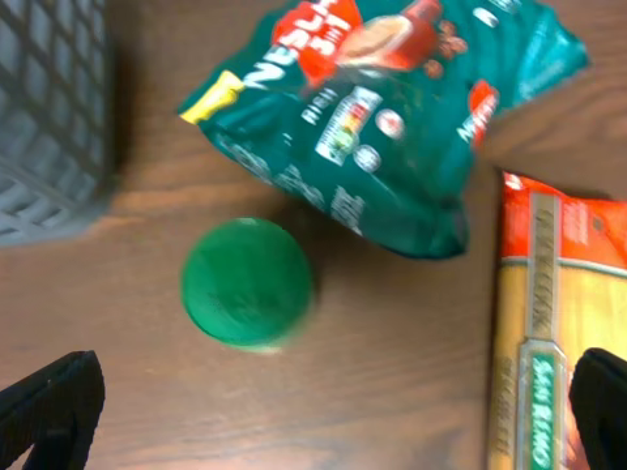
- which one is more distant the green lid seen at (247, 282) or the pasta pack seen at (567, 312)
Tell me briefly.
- My answer is the pasta pack.
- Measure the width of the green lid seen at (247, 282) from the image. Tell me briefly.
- 6.5 cm or so.
